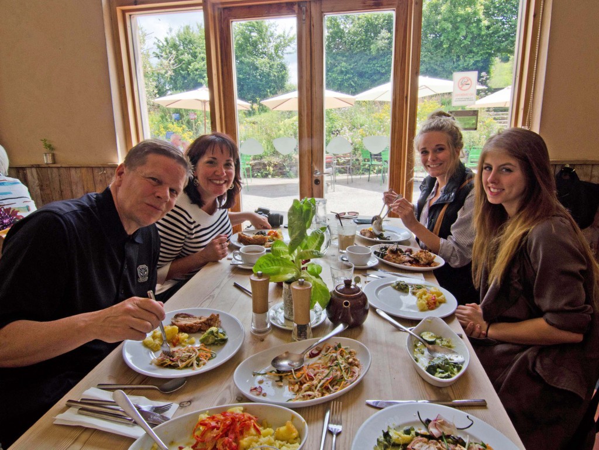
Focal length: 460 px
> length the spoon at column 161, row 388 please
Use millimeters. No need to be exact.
173 mm
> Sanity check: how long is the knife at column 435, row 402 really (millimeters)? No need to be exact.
222 mm
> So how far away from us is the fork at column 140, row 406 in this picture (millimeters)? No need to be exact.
843 mm
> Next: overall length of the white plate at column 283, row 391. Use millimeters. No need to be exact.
277 mm
